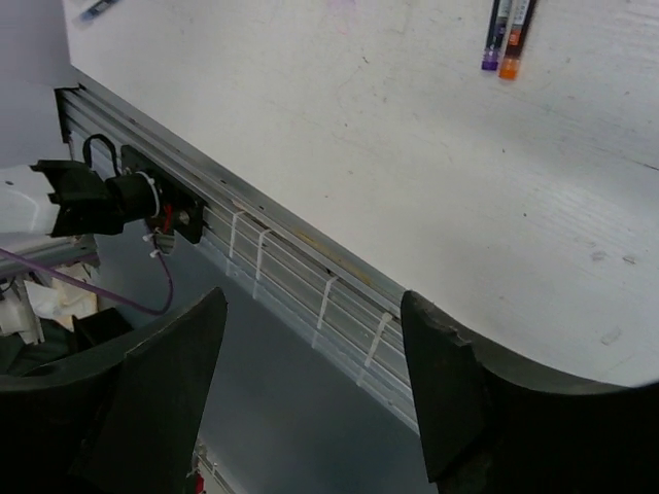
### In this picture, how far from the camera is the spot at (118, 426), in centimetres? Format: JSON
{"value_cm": 7.8}

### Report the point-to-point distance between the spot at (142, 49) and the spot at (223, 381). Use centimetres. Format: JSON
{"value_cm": 47.6}

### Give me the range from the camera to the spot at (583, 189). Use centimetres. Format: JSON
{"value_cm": 23.4}

